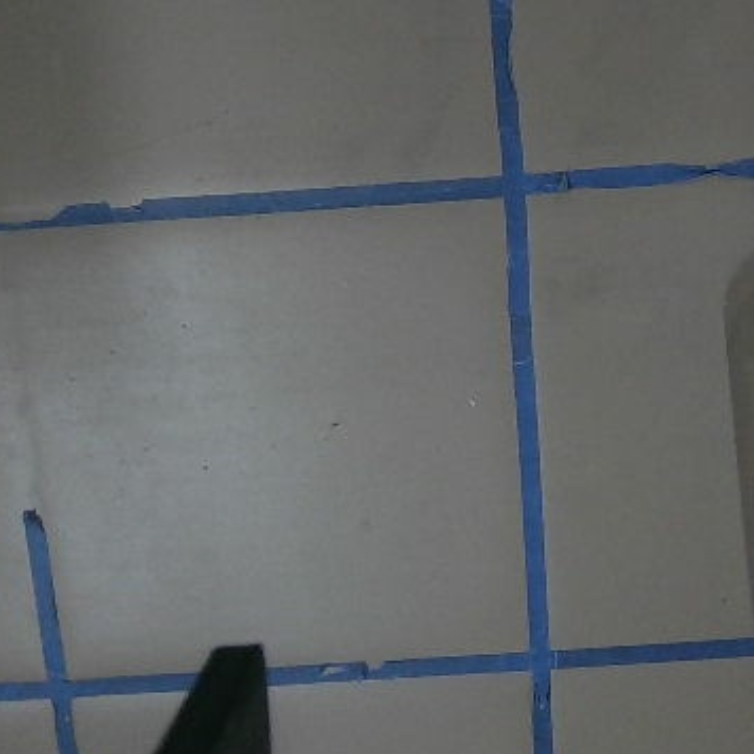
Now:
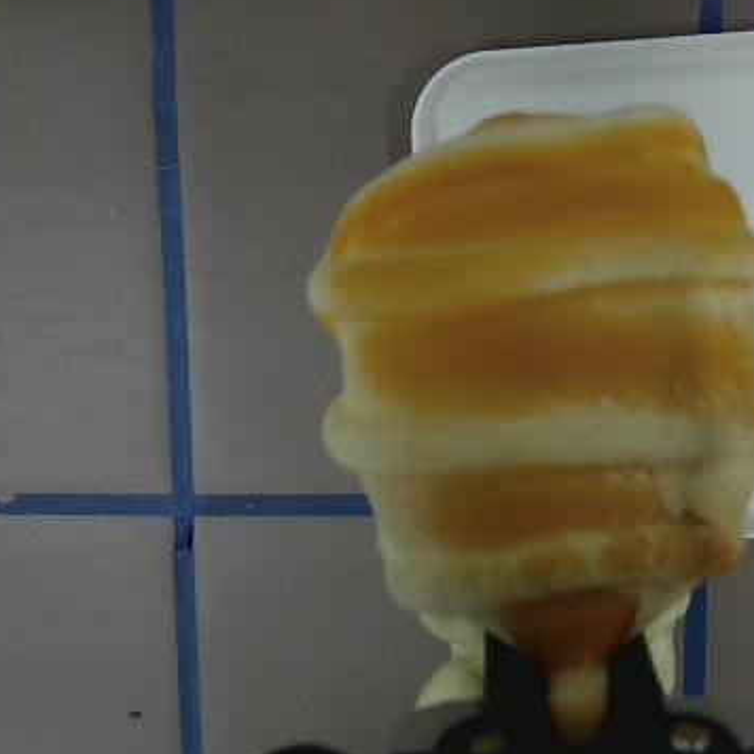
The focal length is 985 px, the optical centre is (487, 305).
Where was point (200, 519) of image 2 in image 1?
[556, 673]
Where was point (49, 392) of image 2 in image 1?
[416, 569]
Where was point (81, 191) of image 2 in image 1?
[442, 388]
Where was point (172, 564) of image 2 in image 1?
[531, 714]
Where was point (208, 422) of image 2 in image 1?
[563, 587]
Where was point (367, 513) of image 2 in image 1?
[711, 656]
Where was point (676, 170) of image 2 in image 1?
moved
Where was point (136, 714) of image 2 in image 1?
out of view
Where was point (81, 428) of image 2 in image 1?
[445, 599]
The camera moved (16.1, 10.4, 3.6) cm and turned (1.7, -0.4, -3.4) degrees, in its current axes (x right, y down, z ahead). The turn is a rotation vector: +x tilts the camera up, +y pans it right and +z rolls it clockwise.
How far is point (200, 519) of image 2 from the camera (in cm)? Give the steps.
In image 1: (556, 673)
Lens distortion: small
Without the rotation = (556, 673) rotated by (-1.7, 0.4, 3.4) degrees = (541, 711)
Parallax in x = 541 - 200 = 341 px
Pixels from centre = 541 - 487 = 54 px
Depth = (focal length · move right - pixels from centre · move ahead) / parallax = (985 · 16.1 - 54 · 3.6) / 341 = (15858.5 - 194.4) / 341 = 15664.1 / 341 = 45.9 cm
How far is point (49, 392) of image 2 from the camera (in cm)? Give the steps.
In image 1: (416, 569)
Lens distortion: small
Without the rotation = (416, 569) rotated by (-1.7, 0.4, 3.4) degrees = (406, 596)
Parallax in x = 406 - 49 = 357 px
Pixels from centre = 406 - 487 = -81 px
Depth = (focal length · move right - pixels from centre · move ahead) / parallax = (985 · 16.1 - (-81) · 3.6) / 357 = (15858.5 - (-291.6)) / 357 = 16150.1 / 357 = 45.2 cm
